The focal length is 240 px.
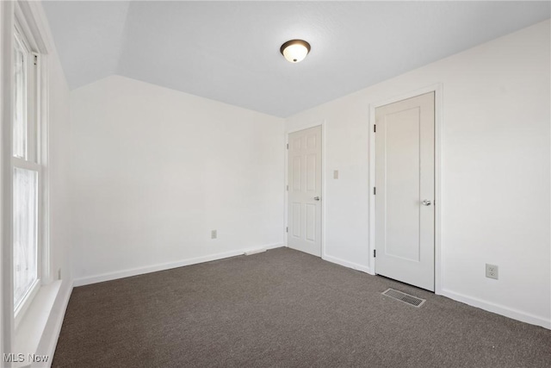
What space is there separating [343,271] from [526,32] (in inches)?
113

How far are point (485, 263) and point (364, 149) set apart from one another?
166 centimetres

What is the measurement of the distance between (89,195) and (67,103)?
3.12 feet

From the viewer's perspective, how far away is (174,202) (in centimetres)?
321

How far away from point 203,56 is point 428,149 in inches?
97.6

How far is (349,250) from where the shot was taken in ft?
10.8

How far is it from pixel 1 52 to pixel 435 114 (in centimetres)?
305

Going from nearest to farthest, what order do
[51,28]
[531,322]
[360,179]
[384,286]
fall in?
[51,28] < [531,322] < [384,286] < [360,179]

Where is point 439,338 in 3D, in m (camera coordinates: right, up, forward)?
(1.18, -1.11, 1.76)

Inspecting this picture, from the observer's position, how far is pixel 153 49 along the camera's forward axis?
2.29 metres

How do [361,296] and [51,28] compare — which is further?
[361,296]

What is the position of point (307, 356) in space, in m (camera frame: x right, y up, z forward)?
(0.21, -1.12, 1.58)

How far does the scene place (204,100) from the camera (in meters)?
3.47

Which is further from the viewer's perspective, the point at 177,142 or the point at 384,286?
the point at 177,142

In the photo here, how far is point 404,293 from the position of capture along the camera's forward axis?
8.16 ft

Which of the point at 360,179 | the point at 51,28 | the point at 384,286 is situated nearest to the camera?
the point at 51,28

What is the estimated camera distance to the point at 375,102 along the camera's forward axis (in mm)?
2988

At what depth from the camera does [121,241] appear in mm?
2846

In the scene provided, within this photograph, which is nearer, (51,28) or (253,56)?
(51,28)

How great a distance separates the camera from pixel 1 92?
0.83m

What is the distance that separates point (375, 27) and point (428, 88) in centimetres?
99

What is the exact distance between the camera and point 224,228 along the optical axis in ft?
12.0

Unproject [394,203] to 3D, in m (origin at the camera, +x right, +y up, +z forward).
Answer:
(1.38, -0.23, 2.81)
